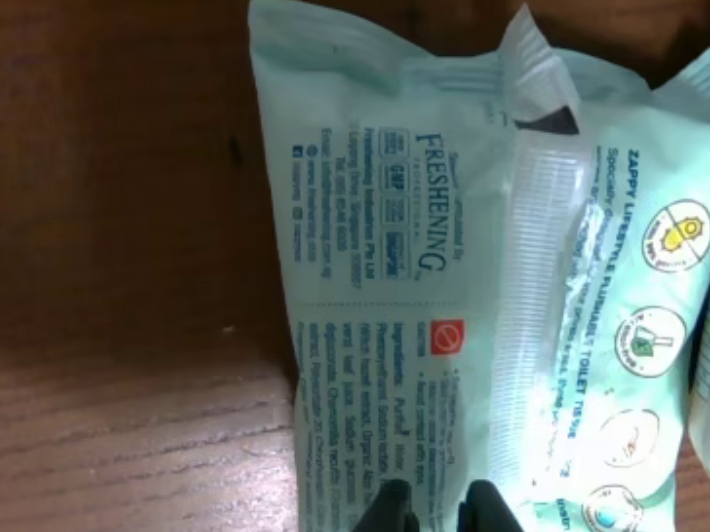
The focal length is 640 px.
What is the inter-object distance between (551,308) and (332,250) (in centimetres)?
3.2

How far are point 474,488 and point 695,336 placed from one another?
1.89 inches

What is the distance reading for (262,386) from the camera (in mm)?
119

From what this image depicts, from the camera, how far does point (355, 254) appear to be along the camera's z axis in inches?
3.29

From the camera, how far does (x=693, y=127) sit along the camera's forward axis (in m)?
0.087

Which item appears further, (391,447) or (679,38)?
(679,38)

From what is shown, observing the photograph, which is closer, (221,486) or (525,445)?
(525,445)

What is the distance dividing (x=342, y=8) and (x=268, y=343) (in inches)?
2.34

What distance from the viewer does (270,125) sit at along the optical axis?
3.37 inches

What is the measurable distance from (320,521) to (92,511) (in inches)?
2.05

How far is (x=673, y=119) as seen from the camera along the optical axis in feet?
0.284

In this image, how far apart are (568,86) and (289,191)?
4.1 cm

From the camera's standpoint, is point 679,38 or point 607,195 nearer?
point 607,195

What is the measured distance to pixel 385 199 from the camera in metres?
0.083

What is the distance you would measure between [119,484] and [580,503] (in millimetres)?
82

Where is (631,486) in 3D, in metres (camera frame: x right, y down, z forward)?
(0.048, 0.038, 0.104)

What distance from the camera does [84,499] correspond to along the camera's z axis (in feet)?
0.391

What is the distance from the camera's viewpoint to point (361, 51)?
0.316 ft

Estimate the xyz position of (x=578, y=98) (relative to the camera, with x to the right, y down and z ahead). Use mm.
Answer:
(32, -24, 87)

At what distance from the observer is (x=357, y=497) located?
0.289 ft

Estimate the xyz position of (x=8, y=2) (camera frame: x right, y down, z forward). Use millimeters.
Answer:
(-52, -39, 103)
